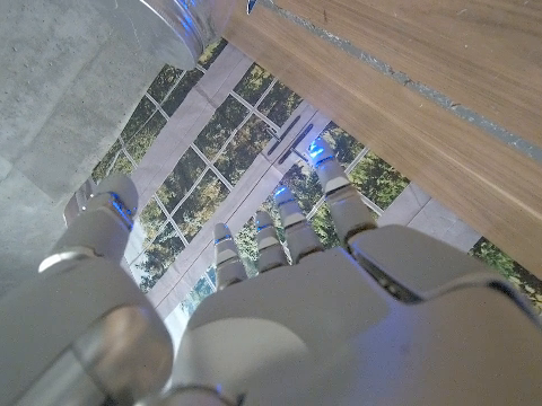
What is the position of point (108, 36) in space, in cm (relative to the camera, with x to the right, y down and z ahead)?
(-53.5, -50.4, 82.6)

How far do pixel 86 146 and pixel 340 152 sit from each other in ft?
3.177

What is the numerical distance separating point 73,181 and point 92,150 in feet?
0.488

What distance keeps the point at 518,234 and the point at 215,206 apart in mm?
608

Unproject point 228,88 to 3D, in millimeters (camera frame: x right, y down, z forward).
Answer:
(-134, -329, 793)

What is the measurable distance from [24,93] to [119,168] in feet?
1.060

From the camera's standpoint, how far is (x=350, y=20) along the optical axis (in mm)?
316

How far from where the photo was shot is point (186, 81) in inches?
34.76

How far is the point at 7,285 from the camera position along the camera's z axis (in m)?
1.115

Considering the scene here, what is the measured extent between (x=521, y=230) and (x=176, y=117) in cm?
88.7

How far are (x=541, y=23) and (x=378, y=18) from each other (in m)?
0.141

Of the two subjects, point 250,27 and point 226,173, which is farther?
point 226,173

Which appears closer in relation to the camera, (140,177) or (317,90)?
(317,90)

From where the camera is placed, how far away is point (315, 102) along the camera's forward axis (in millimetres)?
620

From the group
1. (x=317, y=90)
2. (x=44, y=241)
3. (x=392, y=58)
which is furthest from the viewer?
(x=44, y=241)

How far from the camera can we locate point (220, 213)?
0.688 metres

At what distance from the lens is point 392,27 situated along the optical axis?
0.898ft

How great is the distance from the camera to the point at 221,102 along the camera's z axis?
79.2 cm

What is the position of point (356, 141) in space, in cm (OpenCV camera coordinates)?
(19.6, -13.1, 59.6)

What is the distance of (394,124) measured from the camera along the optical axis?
41.2 centimetres

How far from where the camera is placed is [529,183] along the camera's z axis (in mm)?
288

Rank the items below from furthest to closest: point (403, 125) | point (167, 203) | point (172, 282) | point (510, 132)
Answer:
point (167, 203) > point (172, 282) > point (403, 125) > point (510, 132)

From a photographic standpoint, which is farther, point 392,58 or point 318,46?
point 318,46
